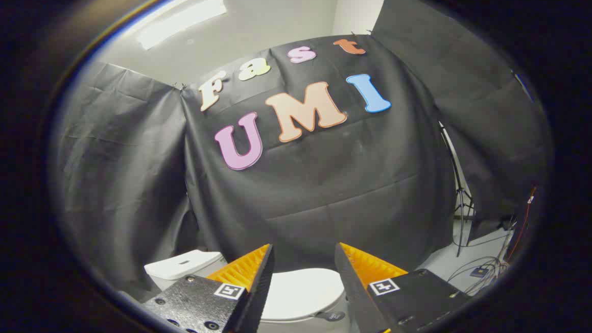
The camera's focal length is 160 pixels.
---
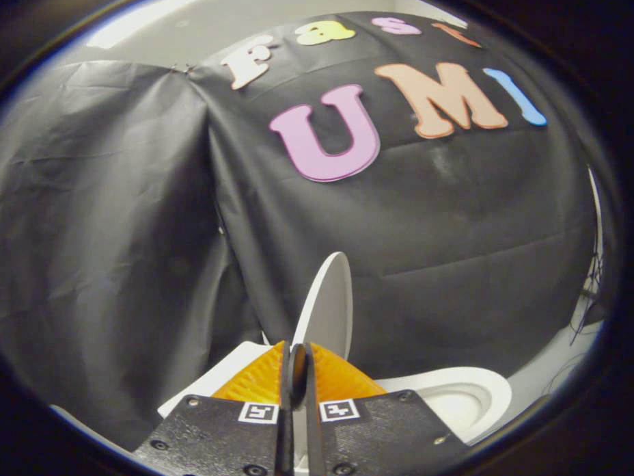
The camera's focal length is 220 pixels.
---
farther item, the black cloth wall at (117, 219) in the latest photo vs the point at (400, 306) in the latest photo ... The point at (400, 306) in the latest photo.
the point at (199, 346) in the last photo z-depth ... 12 in.
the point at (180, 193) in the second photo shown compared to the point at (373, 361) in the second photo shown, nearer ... The point at (180, 193) in the second photo shown.
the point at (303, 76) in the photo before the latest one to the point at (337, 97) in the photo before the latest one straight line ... 11 in.
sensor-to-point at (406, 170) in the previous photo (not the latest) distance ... 26 in.
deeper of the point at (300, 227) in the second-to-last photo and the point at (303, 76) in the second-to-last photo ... The point at (303, 76) in the second-to-last photo.
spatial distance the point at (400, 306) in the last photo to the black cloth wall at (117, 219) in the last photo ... 27 in.
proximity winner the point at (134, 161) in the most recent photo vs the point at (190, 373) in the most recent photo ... The point at (190, 373) in the most recent photo.
